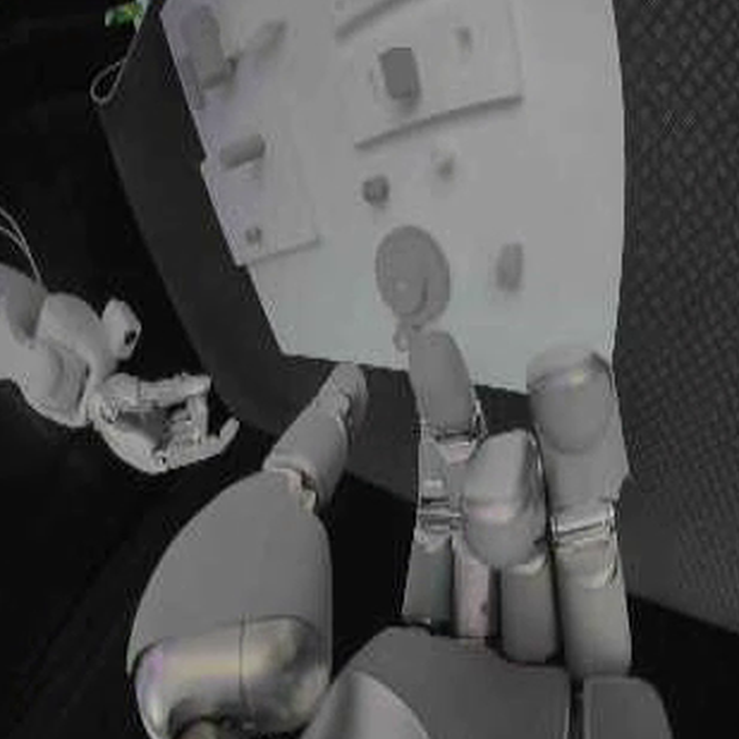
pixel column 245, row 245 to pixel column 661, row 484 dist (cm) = 43.1
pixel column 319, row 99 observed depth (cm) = 21.6
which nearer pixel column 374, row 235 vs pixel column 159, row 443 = pixel column 374, row 235
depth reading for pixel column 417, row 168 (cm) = 20.4
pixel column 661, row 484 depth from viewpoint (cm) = 17.8
